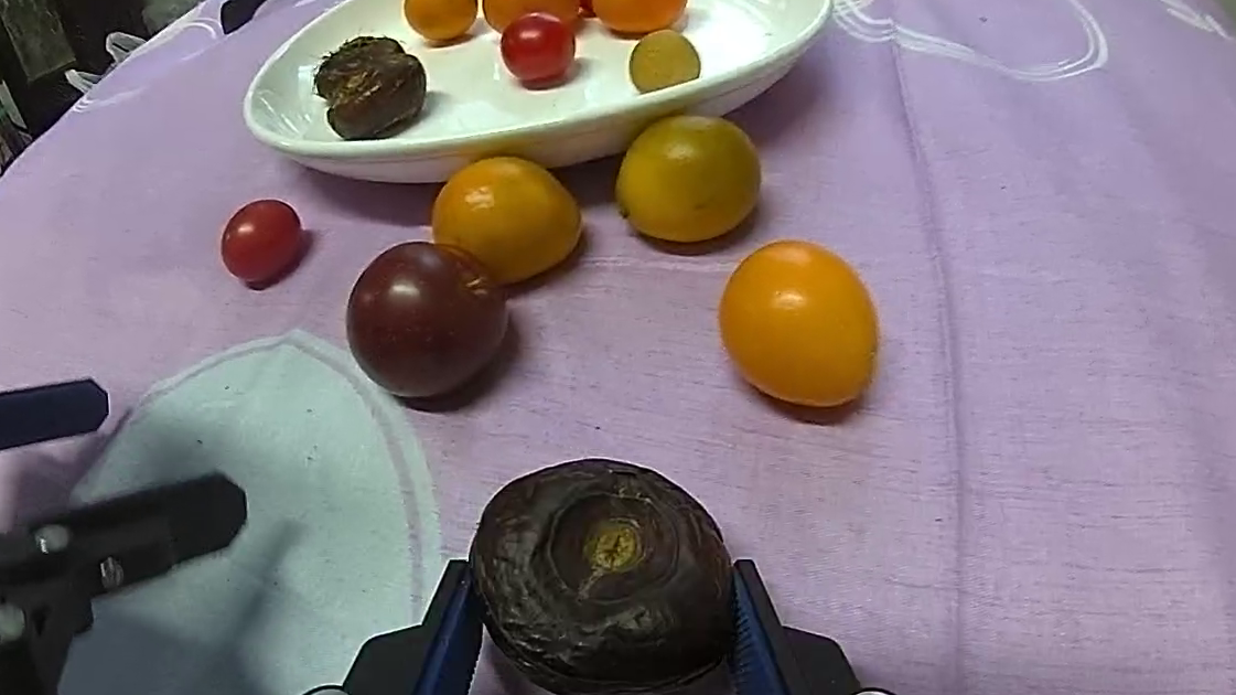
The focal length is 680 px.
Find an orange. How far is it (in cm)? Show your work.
Pixel: (798, 319)
Opposite edges: (719, 311), (877, 334)
Size in pixels = √((877 − 719)² + (334 − 311)²) = 160 px
Real size ≈ 3.5 cm
Depth = focal length × real size ÷ size in pixels = 680 × 3.5 ÷ 160 = 14.9 cm
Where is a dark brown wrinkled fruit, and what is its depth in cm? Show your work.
Pixel: (597, 563)
Opposite edges: (485, 614), (726, 550)
Size in pixels = √((726 − 485)² + (614 − 550)²) = 249 px
Real size ≈ 4.2 cm
Depth = focal length × real size ÷ size in pixels = 680 × 4.2 ÷ 249 = 11.5 cm
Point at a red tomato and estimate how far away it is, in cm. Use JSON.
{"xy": [535, 45], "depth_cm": 23.6}
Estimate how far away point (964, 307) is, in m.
0.162
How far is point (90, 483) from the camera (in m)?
0.175
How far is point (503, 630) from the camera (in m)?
0.107
